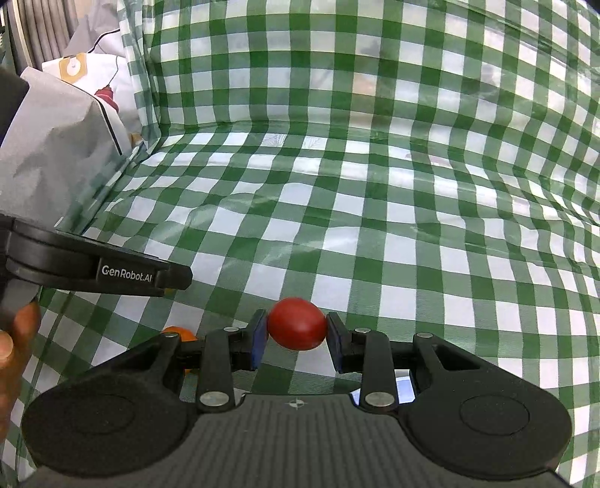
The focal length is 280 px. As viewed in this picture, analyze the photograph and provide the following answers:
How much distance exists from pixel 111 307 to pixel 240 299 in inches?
5.37

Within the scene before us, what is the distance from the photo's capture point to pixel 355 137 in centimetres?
38.7

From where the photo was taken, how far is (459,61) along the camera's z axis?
27.2cm

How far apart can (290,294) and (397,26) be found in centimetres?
36.2

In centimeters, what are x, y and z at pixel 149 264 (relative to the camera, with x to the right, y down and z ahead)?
(-7.1, 0.6, 12.1)

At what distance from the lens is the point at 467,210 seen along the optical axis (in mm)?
300

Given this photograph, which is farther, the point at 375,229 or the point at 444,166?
the point at 444,166

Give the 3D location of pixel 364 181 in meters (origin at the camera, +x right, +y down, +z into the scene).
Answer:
(0.082, -0.086, 0.332)

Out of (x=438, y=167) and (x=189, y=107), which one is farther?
(x=189, y=107)

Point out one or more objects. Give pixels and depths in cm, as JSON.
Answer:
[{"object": "red fruit", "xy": [297, 323], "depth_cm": 13.2}]

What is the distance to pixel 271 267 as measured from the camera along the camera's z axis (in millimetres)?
264

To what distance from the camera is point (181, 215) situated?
302mm

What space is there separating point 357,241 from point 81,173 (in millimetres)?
381

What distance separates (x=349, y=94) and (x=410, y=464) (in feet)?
1.349

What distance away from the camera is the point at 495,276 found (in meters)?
0.243

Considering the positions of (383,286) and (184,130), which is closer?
(383,286)

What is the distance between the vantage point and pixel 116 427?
4.0 centimetres

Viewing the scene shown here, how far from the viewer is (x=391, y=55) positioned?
11.70 inches
